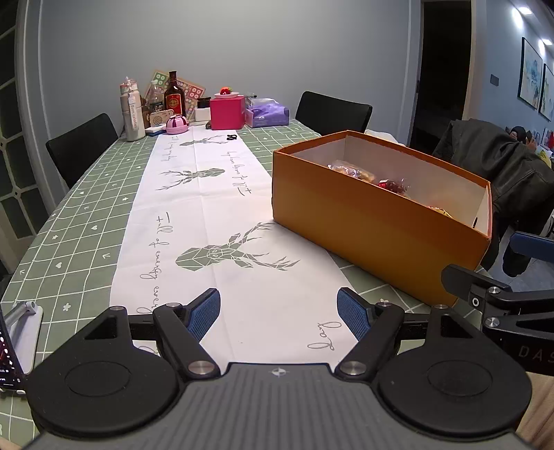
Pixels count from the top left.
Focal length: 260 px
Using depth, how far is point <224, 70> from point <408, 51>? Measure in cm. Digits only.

110

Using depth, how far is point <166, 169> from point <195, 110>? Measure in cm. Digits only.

58

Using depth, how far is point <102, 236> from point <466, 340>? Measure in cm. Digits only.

47

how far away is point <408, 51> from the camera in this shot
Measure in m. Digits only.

1.13

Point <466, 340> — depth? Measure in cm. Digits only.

6

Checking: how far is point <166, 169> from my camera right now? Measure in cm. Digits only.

59

